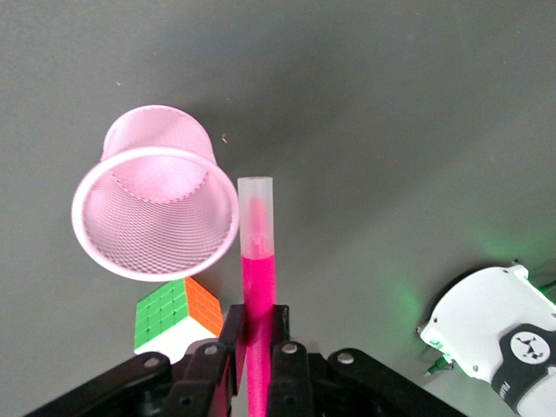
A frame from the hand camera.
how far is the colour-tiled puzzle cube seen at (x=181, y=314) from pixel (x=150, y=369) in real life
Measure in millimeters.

As the crow flies, pixel (x=150, y=369) to the colour-tiled puzzle cube seen at (x=181, y=314) is 197 mm.

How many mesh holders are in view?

There is one mesh holder in view.

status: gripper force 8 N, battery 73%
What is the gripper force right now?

8 N

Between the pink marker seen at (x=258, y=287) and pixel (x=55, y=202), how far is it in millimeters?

The actual distance between pixel (x=55, y=202) and the pink marker seen at (x=258, y=287) is close to 206 mm.

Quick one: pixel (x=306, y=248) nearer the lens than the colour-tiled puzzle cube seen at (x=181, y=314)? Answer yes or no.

No.

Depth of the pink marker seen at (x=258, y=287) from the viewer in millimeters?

Relative to the camera, the pink marker seen at (x=258, y=287) sits at a depth of 147 mm.

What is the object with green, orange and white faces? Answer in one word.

Cube

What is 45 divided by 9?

45 divided by 9 is 5.

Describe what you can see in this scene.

A black gripper is holding a bright pink pen upright over a plain grey surface. A pink mesh cup and a colourful puzzle cube are to the left, and part of a white and black device shows at the right edge.

